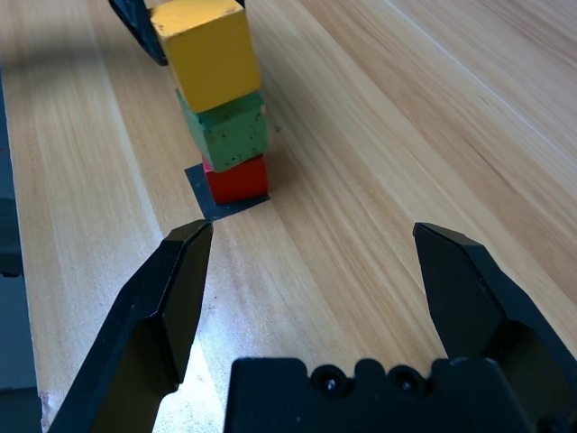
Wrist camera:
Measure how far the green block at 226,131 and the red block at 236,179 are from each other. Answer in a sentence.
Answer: Measured in 3D, the distance from the green block at 226,131 to the red block at 236,179 is 4.4 centimeters.
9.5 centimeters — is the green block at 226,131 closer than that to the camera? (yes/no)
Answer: No
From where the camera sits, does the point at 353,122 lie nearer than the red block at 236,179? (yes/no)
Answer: No
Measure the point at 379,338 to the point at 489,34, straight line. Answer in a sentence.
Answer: distance from the point at 379,338 to the point at 489,34 is roughly 31.4 centimeters
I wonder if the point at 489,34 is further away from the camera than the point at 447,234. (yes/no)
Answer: Yes
